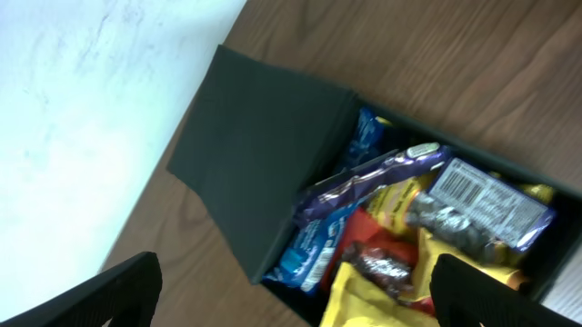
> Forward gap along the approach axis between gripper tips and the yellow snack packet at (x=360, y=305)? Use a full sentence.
The approach depth from the fingertips to the yellow snack packet at (x=360, y=305) is about 9.2cm.
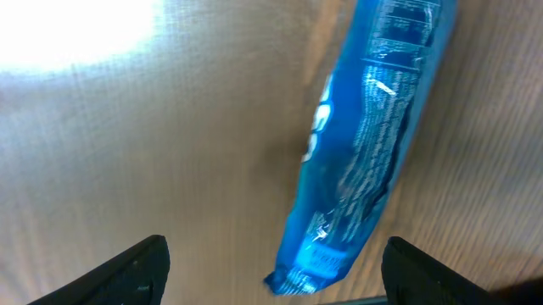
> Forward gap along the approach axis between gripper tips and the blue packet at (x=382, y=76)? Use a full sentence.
The approach depth from the fingertips to the blue packet at (x=382, y=76) is about 4.5cm.
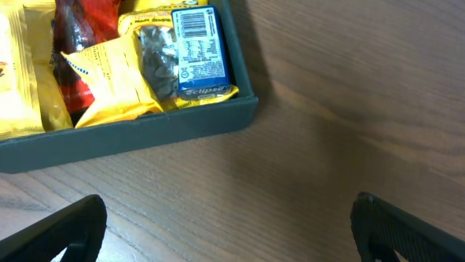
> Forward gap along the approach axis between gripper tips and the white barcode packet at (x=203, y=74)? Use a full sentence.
The approach depth from the fingertips to the white barcode packet at (x=203, y=74) is about 11.3cm.
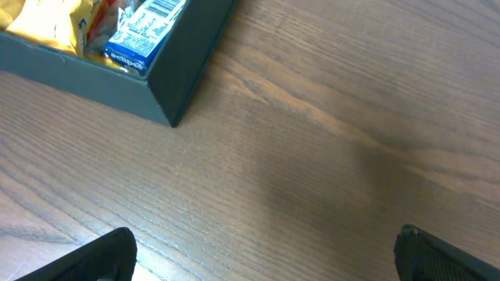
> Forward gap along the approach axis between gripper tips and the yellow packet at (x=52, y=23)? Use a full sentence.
The approach depth from the fingertips to the yellow packet at (x=52, y=23) is about 13.4cm.
